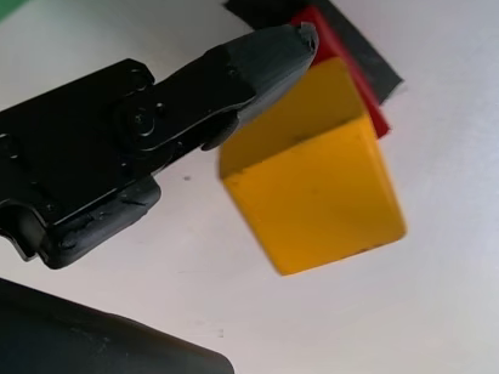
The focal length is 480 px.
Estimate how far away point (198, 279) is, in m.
0.313
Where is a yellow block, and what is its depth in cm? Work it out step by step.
Position in the image: (317, 173)
Edge pixels: (238, 207), (377, 143)
Size in pixels = √((377 - 238)² + (207 - 143)²) = 153 px
True size ≈ 4.4 cm
Depth = focal length × true size / size in pixels = 480 × 4.4 / 153 = 13.8 cm
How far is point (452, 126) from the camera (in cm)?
23.3
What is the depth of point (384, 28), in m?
0.203
